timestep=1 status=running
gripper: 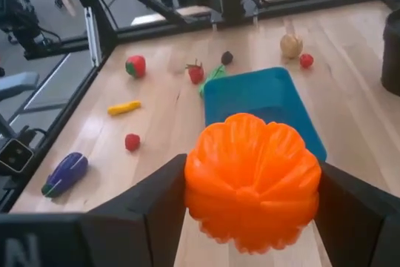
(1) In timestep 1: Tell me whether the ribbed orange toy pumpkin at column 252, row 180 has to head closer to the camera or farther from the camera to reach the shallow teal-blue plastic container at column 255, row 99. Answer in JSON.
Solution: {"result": "farther"}
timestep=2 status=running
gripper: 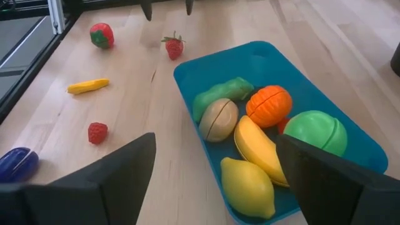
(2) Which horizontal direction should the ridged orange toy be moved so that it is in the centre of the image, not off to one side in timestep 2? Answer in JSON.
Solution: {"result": "left"}
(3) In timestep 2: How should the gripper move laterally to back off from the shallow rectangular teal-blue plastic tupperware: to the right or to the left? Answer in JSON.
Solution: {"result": "left"}
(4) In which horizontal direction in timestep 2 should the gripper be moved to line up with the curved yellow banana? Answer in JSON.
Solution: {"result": "right"}
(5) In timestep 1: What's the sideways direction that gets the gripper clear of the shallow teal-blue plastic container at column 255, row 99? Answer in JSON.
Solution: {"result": "left"}
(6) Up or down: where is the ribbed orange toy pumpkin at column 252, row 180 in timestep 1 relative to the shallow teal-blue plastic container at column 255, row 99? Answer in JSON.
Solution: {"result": "down"}
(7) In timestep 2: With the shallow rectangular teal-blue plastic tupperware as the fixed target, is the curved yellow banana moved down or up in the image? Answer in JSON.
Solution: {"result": "up"}
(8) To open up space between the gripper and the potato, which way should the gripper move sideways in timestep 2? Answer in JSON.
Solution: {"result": "left"}
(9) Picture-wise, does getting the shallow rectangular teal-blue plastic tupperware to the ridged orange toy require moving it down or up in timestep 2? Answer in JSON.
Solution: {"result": "down"}
